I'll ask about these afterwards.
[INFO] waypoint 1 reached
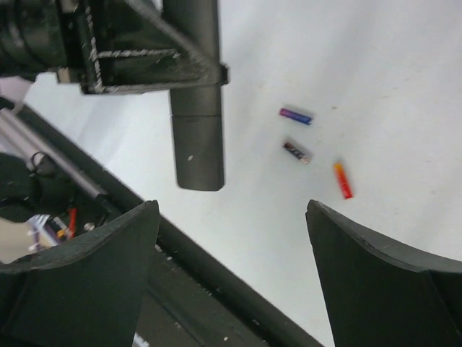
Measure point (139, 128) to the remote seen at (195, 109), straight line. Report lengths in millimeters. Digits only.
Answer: 299
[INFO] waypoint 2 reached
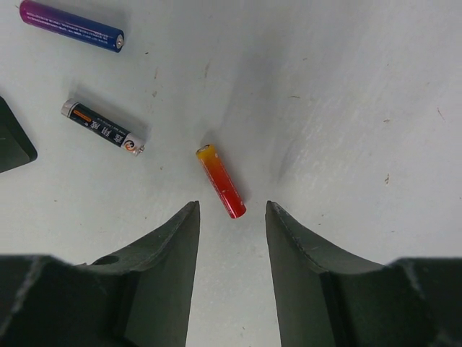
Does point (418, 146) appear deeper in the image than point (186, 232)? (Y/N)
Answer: Y
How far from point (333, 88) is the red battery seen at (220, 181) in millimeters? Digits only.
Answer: 73
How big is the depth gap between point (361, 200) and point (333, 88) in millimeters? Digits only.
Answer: 23
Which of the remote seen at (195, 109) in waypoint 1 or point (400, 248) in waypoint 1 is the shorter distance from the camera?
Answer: point (400, 248) in waypoint 1
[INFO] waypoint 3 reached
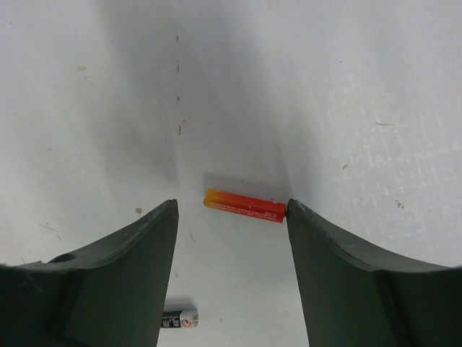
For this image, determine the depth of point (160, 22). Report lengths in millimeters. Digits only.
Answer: 142
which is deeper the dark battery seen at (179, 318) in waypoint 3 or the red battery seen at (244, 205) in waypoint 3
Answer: dark battery
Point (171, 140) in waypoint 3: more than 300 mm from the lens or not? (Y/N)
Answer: N
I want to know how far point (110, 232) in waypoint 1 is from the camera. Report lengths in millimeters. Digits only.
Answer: 101
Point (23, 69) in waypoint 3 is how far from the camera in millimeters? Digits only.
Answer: 164
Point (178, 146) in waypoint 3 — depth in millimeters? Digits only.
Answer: 156
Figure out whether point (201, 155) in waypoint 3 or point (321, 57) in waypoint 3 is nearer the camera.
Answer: point (321, 57) in waypoint 3
